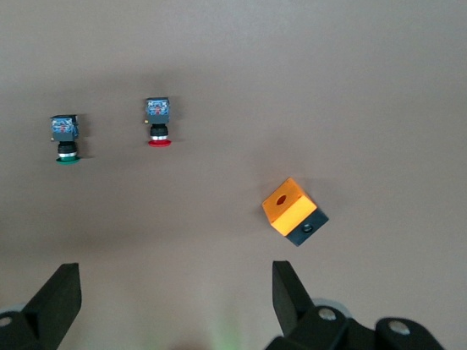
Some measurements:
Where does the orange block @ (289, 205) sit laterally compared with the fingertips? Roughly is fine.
6 inches to the right.
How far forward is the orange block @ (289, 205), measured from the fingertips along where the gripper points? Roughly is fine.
14 inches.
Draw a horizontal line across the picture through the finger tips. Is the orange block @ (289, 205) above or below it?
Above.
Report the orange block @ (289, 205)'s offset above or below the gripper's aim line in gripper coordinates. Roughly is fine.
3 inches down.
